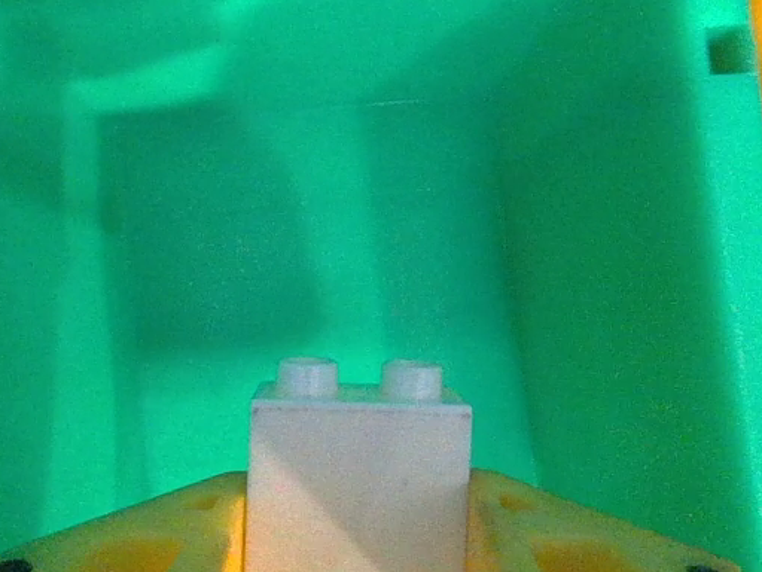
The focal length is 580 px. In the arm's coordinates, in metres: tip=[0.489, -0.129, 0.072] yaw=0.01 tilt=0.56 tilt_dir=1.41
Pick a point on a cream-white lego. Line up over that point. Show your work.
Cream-white lego: pixel (357, 507)
Where the gripper would land: (354, 504)
Offset right in the image ≈ -0.001 m
Offset up in the image ≈ 0.003 m
Image right, in the arm's axes = (cos(yaw), sin(yaw)) = (cos(0.01), sin(0.01)) = (1.000, 0.010)
Image up, in the arm's axes = (-sin(yaw), cos(yaw)) = (-0.010, 1.000)
Move = offset right * image right + offset up * image up = -0.001 * (1.000, 0.010) + 0.003 * (-0.010, 1.000) = (-0.001, 0.003) m
Target = tip + move = (0.489, -0.129) + (-0.001, 0.003) = (0.488, -0.126) m
Length of the move = sqrt((-0.001)^2 + 0.003^2) = 0.003 m
Lined up before the move (within 0.02 m)? 0.003 < 0.02, so yes
